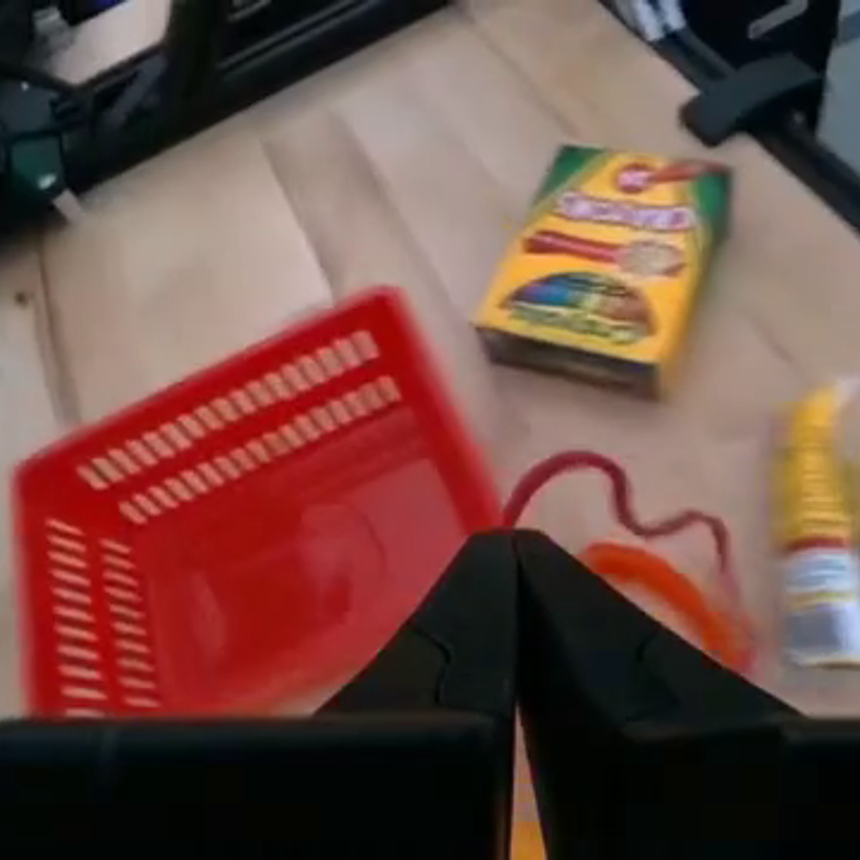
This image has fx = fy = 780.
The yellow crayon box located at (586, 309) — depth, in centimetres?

Approximately 28 centimetres.

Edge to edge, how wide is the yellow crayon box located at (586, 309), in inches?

Approximately 3 inches.

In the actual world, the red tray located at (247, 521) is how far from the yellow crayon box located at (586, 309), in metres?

Approximately 0.15 metres.

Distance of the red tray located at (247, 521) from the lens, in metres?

Approximately 0.30 metres.

